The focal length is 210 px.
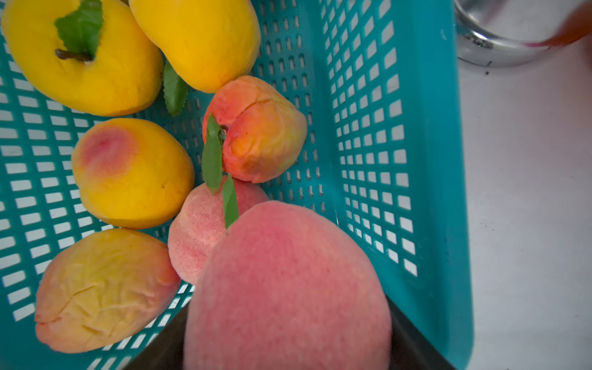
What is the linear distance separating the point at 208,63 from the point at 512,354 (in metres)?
0.34

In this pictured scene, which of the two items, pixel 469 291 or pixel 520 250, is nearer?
pixel 469 291

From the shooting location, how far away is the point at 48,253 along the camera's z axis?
14.2 centimetres

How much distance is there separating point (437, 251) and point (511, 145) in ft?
0.53

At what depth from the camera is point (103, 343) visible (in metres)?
0.12

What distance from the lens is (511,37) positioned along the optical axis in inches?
5.98

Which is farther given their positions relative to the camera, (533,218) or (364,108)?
(533,218)

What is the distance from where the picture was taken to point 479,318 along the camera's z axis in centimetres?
19.2

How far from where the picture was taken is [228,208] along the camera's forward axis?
11.3 cm

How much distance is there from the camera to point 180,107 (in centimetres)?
15.9

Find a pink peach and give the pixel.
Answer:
[288,288]

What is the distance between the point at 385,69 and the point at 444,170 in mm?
57

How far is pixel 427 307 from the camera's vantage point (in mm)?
102

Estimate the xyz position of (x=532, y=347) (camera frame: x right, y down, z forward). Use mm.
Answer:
(226, 140, 192)

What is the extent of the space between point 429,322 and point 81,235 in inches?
9.35

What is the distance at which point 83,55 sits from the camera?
0.403 feet

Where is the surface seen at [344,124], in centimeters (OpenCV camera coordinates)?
(4.2, -4.3, 15.7)

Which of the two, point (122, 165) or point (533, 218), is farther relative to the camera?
point (533, 218)
